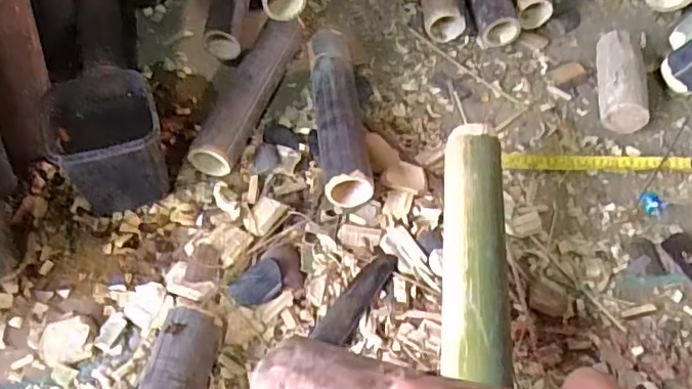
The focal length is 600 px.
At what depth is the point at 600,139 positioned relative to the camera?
79.3 cm

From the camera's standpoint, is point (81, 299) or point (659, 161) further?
point (659, 161)

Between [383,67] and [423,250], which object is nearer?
[423,250]

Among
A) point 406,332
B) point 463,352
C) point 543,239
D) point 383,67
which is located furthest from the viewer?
point 383,67

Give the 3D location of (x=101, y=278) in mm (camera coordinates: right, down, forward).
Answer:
(-268, 93, 655)

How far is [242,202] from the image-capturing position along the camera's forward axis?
0.709 meters

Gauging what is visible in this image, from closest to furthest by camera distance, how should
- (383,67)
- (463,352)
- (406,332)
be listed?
1. (463,352)
2. (406,332)
3. (383,67)

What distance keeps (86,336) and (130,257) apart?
0.098 m

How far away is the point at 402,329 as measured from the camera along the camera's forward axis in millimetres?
628

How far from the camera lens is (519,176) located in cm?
75.8

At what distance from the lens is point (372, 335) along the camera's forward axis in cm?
62.2

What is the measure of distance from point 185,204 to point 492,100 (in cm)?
43.9

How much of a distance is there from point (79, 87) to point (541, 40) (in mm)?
650

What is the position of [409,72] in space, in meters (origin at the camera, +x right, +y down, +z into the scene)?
(0.091, -0.174, 0.849)

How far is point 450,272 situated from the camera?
1.886 ft

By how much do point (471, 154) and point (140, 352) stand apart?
397mm

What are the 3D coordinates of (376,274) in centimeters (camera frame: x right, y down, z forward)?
(3.3, 8.9, 65.8)

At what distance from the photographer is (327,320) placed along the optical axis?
62.4cm

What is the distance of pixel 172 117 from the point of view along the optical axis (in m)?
0.798

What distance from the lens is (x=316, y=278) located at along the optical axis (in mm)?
657

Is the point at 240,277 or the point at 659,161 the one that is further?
the point at 659,161

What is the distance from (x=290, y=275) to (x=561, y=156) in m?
0.389

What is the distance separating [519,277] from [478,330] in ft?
0.525
